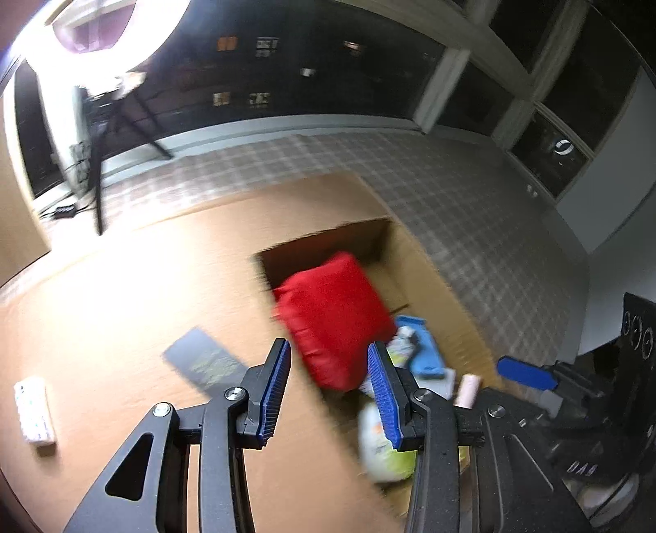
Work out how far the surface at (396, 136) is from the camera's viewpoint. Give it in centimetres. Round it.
57cm
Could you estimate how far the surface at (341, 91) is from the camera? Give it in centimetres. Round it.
48cm
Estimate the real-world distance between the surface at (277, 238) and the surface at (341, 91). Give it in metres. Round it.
0.45m
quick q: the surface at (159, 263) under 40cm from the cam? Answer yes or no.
yes
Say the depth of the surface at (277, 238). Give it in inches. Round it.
12in
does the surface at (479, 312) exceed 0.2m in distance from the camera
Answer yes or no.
yes
